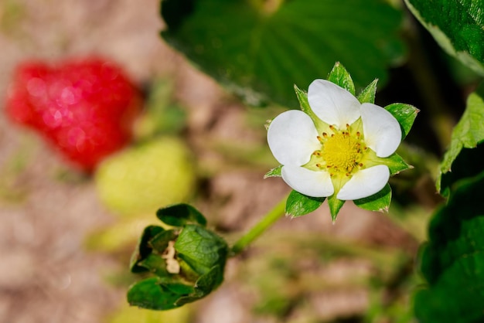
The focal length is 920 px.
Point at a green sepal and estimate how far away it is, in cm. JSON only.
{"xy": [152, 295], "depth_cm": 16.7}
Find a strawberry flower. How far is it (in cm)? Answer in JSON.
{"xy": [334, 144], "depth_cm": 16.3}
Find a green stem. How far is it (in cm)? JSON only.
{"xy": [259, 227], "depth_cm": 17.1}
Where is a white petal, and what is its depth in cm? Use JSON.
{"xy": [292, 137], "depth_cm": 16.2}
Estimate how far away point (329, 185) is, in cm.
15.9
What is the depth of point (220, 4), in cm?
22.9
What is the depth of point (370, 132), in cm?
15.9
